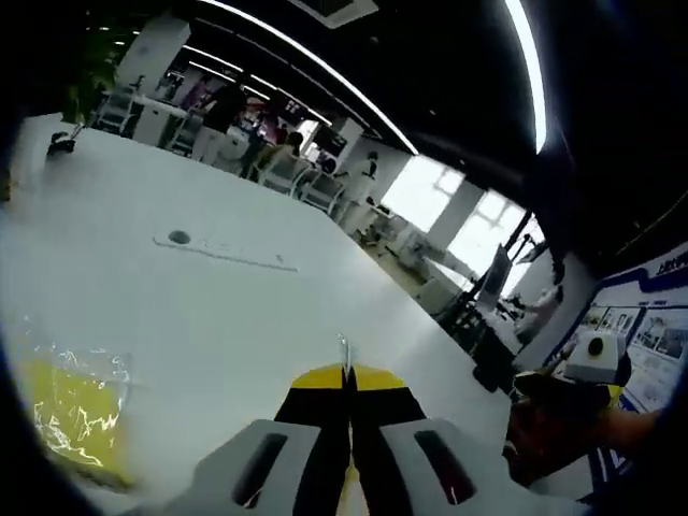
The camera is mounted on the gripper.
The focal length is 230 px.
Depth-wise, which is further back, the white table at column 247, row 312 or the point at column 401, row 259? Answer in a sentence. Of the white table at column 247, row 312 and the point at column 401, row 259, the camera is farther from the point at column 401, row 259.
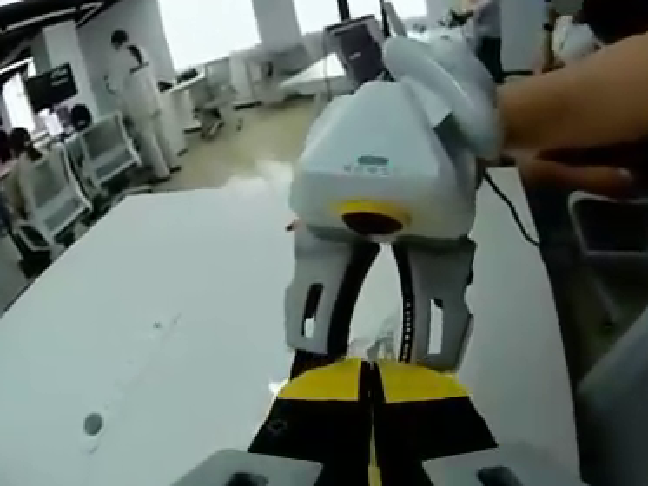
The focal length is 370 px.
Depth-wise, which is further back, the long white table at column 136, row 346 or the point at column 290, row 212? Answer in a sentence. Of the long white table at column 136, row 346 and the point at column 290, row 212, the camera is farther from the point at column 290, row 212.
